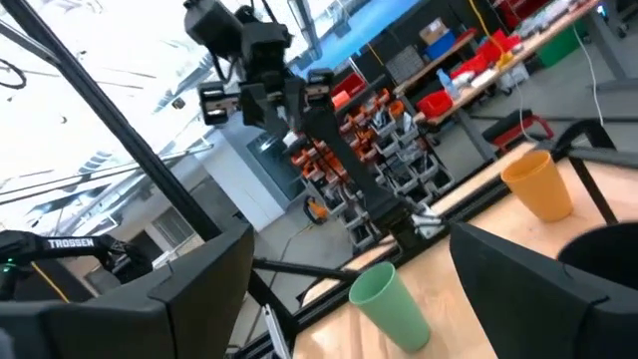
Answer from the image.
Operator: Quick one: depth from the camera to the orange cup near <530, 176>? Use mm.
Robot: 507mm
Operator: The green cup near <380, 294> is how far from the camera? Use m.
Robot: 0.462m
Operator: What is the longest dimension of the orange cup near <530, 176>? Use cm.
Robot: 11.5cm
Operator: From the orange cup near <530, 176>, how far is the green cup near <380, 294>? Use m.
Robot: 0.304m
